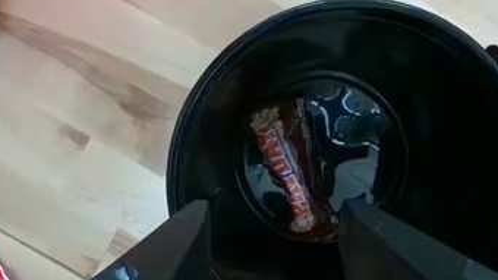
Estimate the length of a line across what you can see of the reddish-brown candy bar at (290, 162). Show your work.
True span ~ 8.4 cm
Edge pixels: (274, 105), (313, 240)
Span in the image = sqrt((313 - 274)**2 + (240 - 105)**2) = 141 px
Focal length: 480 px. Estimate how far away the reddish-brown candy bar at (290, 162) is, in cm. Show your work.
Distance = focal length * true span / span in the image = 480 * 8.4 / 141 = 28.6 cm
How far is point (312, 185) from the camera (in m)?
0.28
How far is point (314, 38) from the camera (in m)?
0.22
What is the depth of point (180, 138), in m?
0.19
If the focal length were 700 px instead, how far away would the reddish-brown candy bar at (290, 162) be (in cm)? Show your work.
Distance = focal length * true span / span in the image = 700 * 8.4 / 141 = 41.7 cm
